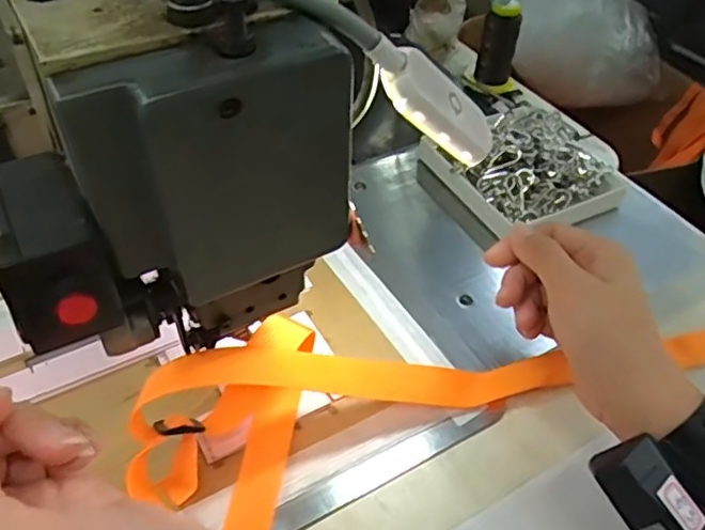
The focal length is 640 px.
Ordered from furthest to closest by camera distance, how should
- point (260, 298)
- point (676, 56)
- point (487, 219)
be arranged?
point (676, 56) → point (487, 219) → point (260, 298)

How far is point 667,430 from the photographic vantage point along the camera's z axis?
323 millimetres

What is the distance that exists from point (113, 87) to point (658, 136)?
4.180 feet

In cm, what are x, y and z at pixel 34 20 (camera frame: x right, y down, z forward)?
(-11.4, -8.8, 23.0)

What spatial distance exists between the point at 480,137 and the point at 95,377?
27.7 cm

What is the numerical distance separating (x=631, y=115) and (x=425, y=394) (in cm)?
117.7

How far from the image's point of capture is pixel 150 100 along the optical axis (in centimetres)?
21.2

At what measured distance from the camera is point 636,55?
1231mm

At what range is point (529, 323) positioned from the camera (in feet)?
1.28

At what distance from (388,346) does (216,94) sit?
0.816 ft

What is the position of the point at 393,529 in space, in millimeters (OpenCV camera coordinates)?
(22, 142, 344)

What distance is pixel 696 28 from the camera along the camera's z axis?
1.20 metres

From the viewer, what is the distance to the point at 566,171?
0.52 meters

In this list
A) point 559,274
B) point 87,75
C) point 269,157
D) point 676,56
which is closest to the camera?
point 87,75

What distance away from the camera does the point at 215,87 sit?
0.22 m

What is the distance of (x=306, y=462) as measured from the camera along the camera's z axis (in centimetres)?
36.8

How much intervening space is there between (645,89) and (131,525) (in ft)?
4.39

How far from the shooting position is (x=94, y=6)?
0.24m

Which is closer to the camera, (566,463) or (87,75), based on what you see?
(87,75)

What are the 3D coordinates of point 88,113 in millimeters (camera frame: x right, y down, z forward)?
(-90, -51, 218)

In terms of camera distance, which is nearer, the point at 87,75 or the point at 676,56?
the point at 87,75

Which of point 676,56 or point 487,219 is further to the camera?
point 676,56
